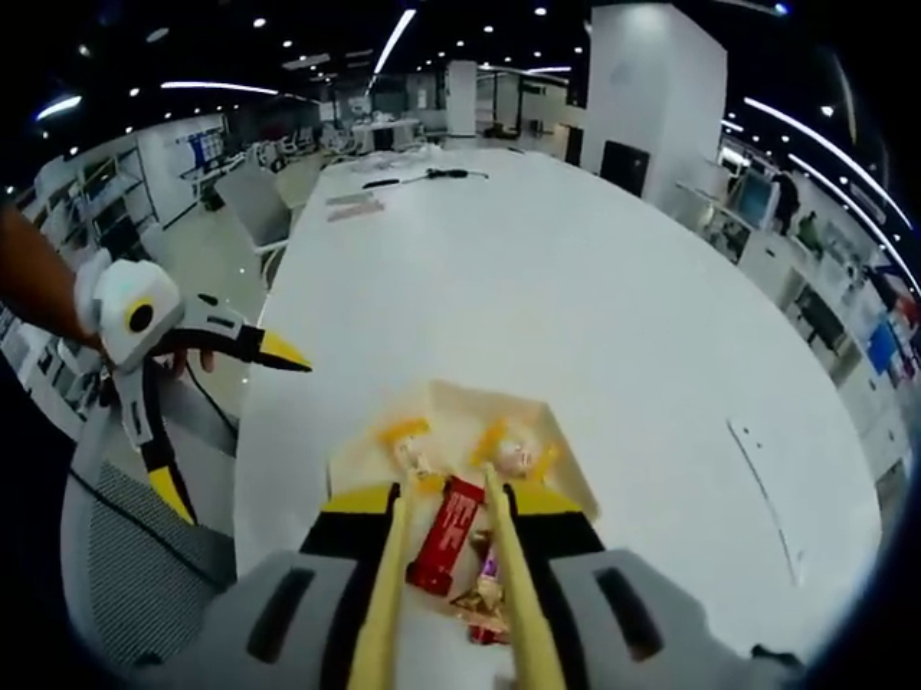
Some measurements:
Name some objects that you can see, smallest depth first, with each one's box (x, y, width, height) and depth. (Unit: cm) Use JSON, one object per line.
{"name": "red candy bar", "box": [406, 476, 79, 121], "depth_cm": 18.4}
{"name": "yellow wrapped candy", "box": [472, 418, 88, 64], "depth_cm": 22.9}
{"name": "yellow wrapped candy", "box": [378, 418, 67, 75], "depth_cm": 25.2}
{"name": "beige tray", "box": [328, 381, 271, 230], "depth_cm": 28.4}
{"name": "gray office chair", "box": [216, 162, 79, 117], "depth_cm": 98.9}
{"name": "black monitor", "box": [600, 141, 49, 56], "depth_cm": 187.0}
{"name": "black monitor", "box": [373, 128, 21, 23], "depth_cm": 405.7}

